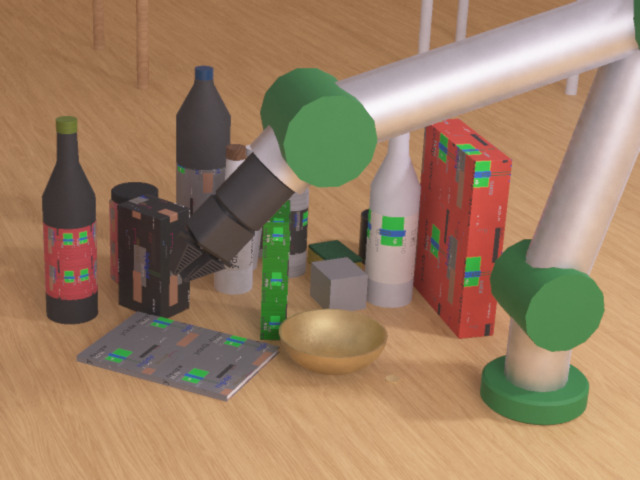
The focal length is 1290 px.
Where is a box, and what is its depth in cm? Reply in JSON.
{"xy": [460, 225], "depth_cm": 186.5}
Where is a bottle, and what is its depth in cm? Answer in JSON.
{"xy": [392, 228], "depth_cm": 194.1}
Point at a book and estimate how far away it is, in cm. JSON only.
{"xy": [180, 355], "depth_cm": 179.6}
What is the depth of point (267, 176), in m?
1.477
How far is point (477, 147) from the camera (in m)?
1.855
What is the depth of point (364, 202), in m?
2.408
